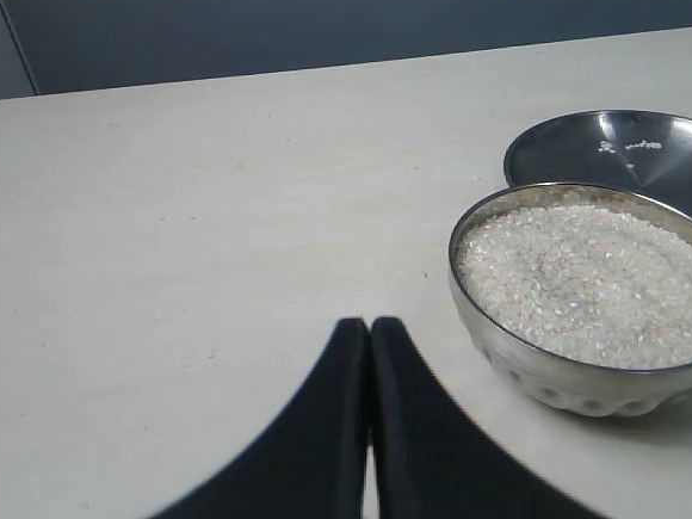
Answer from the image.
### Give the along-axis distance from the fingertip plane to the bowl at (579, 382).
around 4.0 inches

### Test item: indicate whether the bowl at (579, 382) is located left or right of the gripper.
right

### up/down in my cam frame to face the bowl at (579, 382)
down

